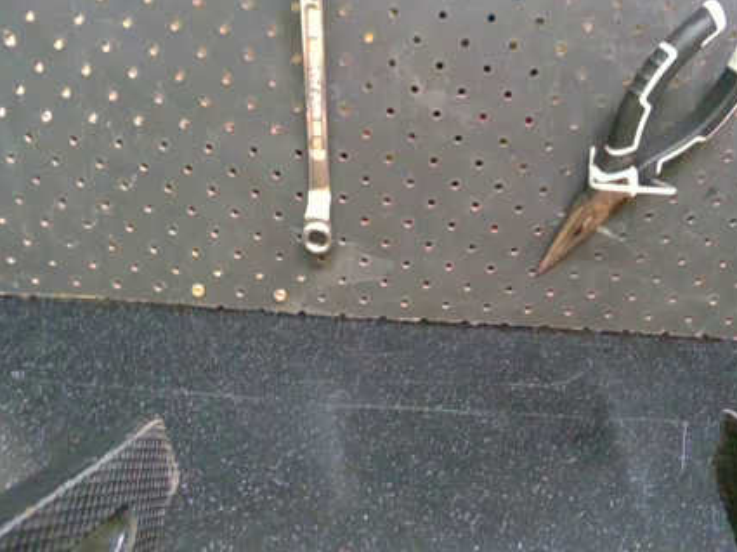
hand-cam up/down offset from the gripper's centerline to the shiny steel wrench	43mm up.
gripper lateral delta to the pegboard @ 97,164	209mm to the left.
the pliers @ 637,153 forward separation from fingertips along the gripper's pointing direction	241mm.
the pliers @ 637,153 horizontal offset from tool tip	101mm to the right.
the shiny steel wrench sideways distance from gripper	76mm to the left.
